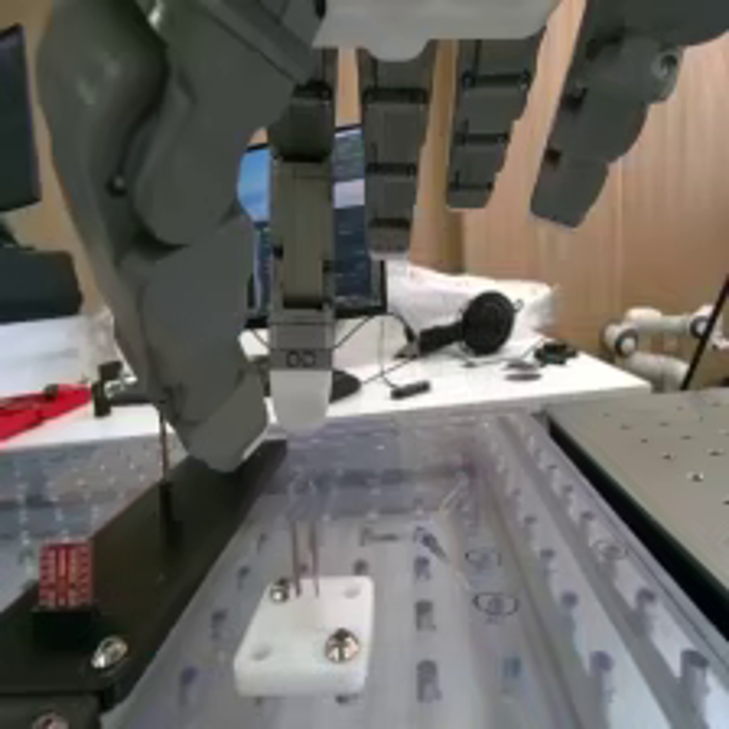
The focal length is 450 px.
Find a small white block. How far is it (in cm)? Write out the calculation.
Position in the image: (304, 639)
Edge pixels: (245, 636), (372, 636)
Span in the image = 372 - 245 = 127 px
Physical span ≈ 4.1 cm
Depth = focal length * physical span / span in the image = 450 * 4.1 / 127 = 14.5 cm
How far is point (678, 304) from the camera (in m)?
2.494
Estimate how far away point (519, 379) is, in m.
0.714
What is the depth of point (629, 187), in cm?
243.8
